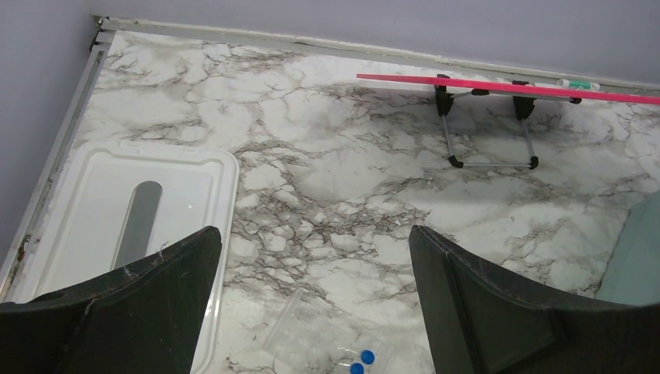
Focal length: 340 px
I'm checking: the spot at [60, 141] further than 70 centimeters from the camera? No
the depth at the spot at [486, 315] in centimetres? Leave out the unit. 7.9
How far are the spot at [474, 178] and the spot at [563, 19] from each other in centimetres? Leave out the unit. 31.9
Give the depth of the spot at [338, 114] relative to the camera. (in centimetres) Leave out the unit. 54.3
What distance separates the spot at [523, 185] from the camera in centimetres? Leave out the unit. 54.0
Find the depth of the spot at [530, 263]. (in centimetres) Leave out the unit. 48.7
